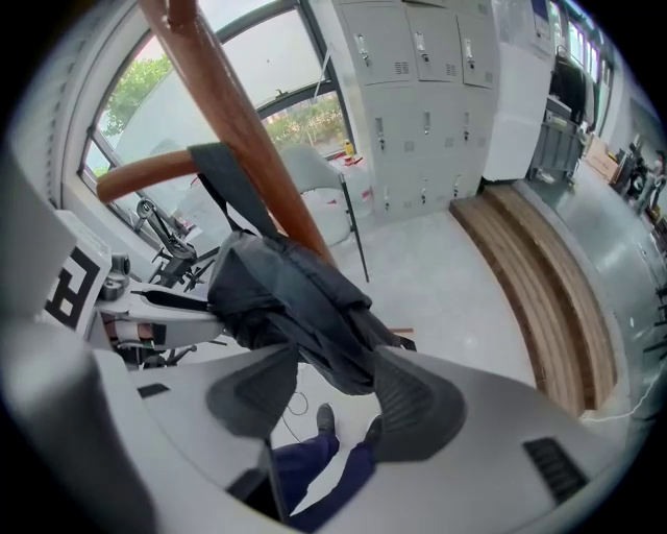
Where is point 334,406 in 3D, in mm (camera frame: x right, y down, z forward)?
(-11, 807, 745)

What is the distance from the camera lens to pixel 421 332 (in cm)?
81.6

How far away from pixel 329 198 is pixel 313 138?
0.733 meters

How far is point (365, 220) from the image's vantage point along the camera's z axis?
1344 mm

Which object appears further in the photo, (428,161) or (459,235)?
(459,235)

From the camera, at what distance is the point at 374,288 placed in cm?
103.1

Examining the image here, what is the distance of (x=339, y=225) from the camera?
2.407 ft

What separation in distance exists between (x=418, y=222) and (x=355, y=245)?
0.556 metres

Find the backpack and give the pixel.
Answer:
(303,314)

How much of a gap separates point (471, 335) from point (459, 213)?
0.904 meters

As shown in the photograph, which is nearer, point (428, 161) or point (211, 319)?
point (211, 319)

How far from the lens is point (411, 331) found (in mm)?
832

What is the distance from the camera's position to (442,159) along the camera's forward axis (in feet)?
2.642

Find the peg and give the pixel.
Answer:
[147,172]

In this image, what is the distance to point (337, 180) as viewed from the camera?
71.7cm

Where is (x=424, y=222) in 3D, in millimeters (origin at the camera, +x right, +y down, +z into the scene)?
(728, -374, 1164)

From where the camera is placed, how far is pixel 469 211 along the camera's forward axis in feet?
3.194

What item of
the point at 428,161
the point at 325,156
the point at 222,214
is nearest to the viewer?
the point at 428,161

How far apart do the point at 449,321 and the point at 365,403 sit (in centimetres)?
67.5
